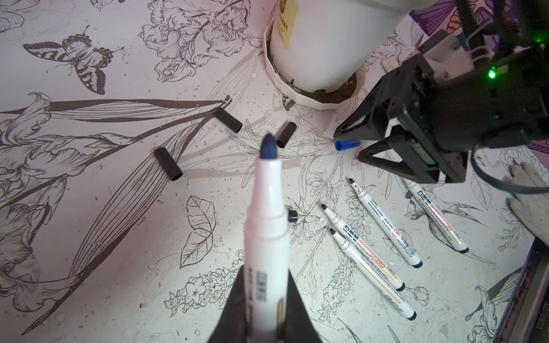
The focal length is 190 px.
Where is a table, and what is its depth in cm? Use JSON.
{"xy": [89, 214], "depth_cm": 18.3}
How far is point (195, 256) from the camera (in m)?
0.19
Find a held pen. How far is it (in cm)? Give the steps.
Location: (268, 214)
Opposite edges: (244, 237), (288, 238)
Size in pixels = sqrt((288 - 244)^2 + (238 - 237)^2) = 44 px
Actual size ≈ 1.3 cm
Depth = focal length * actual size / size in pixels = 190 * 1.3 / 44 = 5.6 cm
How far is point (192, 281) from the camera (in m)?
0.19
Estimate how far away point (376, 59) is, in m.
0.35
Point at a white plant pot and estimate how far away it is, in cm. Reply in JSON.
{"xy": [315, 53], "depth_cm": 22.6}
